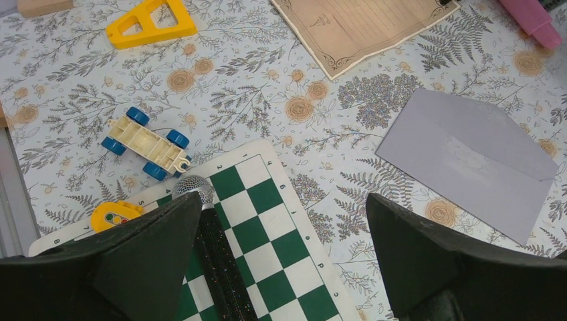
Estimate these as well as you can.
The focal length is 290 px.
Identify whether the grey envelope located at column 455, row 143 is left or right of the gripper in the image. right
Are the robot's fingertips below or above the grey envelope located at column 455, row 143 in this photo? below
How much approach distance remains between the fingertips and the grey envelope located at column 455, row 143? about 19.9 cm
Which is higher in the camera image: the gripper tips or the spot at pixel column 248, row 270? the gripper tips
